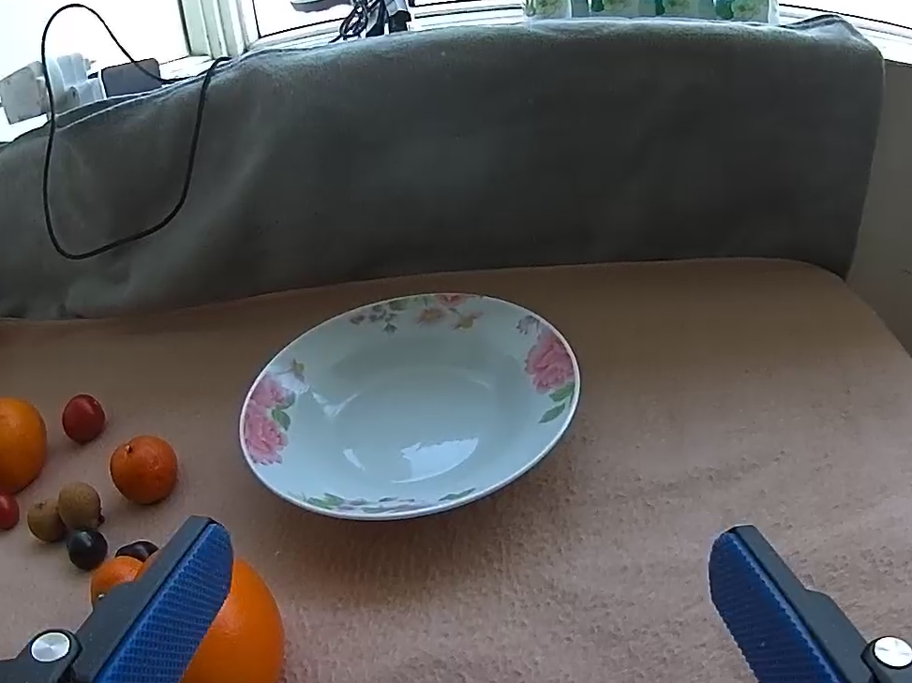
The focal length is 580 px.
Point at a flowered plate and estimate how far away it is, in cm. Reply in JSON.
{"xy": [412, 404], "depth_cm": 32.4}
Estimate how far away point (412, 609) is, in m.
0.219
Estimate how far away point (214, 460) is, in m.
0.309
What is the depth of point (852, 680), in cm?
5.6
